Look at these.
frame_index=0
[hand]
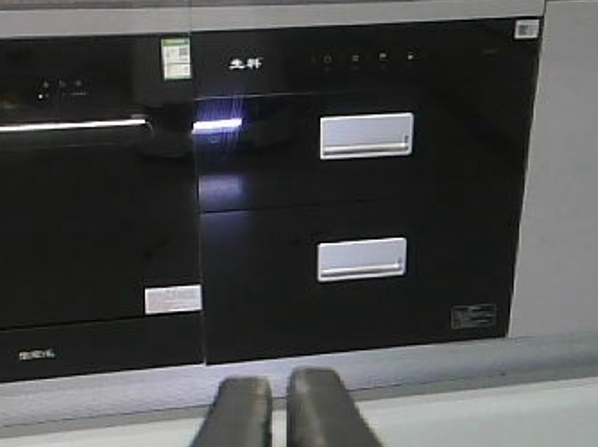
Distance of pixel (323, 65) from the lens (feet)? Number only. 4.7
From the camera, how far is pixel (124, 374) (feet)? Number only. 5.3
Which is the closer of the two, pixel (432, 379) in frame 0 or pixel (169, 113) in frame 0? pixel (169, 113) in frame 0
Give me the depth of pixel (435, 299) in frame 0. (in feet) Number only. 5.5
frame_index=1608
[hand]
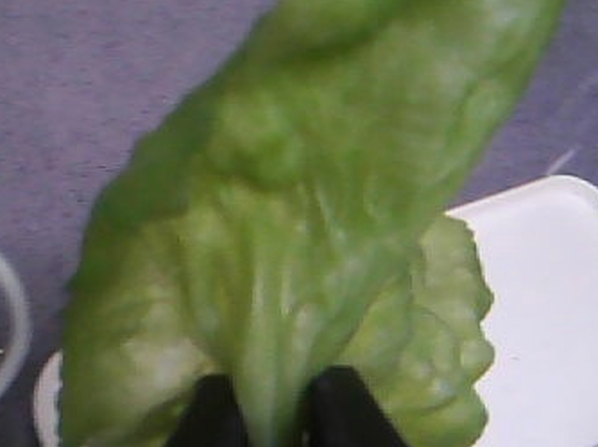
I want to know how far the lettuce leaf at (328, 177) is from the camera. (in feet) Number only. 0.4
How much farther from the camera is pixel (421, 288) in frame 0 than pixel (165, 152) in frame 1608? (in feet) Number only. 5.1
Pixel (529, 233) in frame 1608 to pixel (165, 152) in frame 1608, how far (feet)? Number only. 1.5
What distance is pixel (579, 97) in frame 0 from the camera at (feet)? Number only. 5.1
